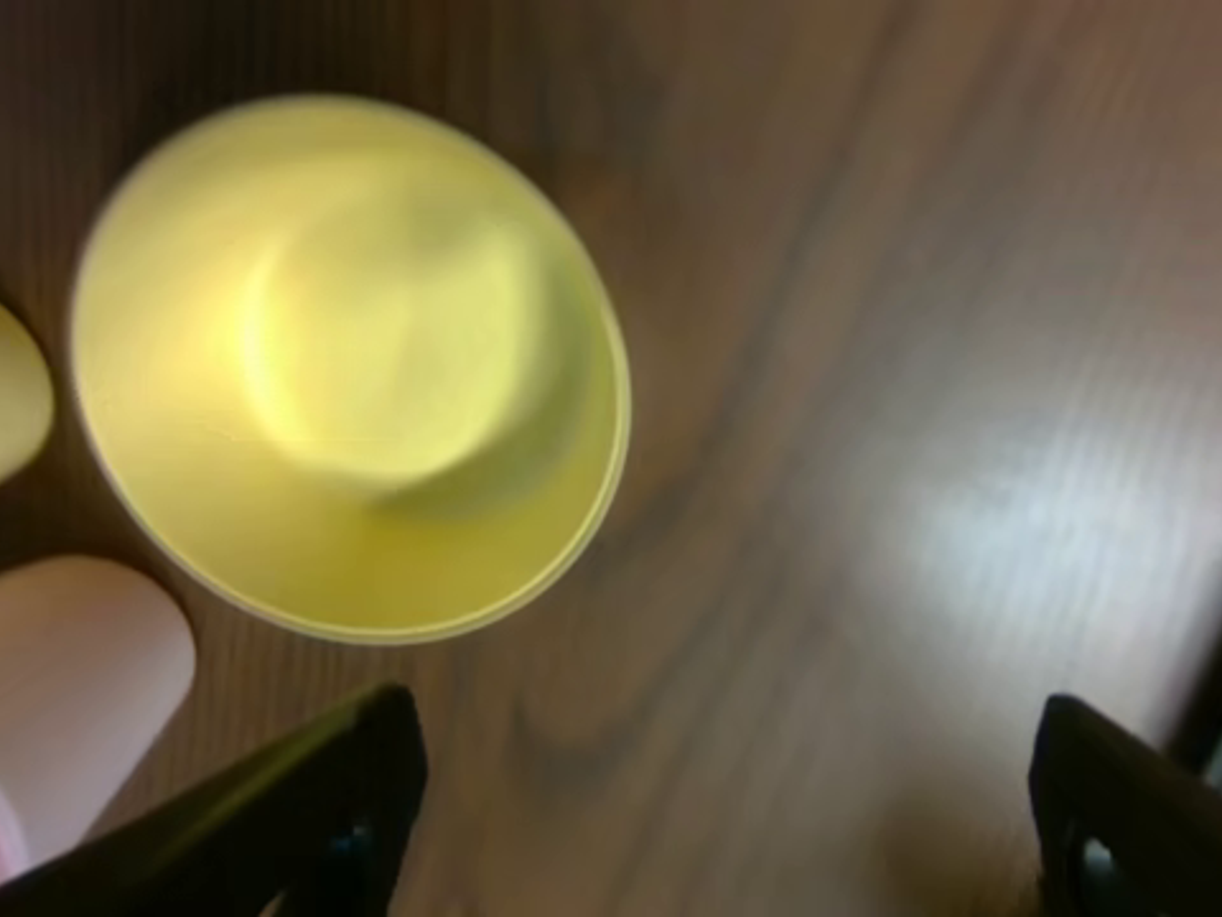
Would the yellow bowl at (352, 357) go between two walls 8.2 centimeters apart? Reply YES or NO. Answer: NO.
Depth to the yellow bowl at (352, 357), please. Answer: 21.6 centimeters.
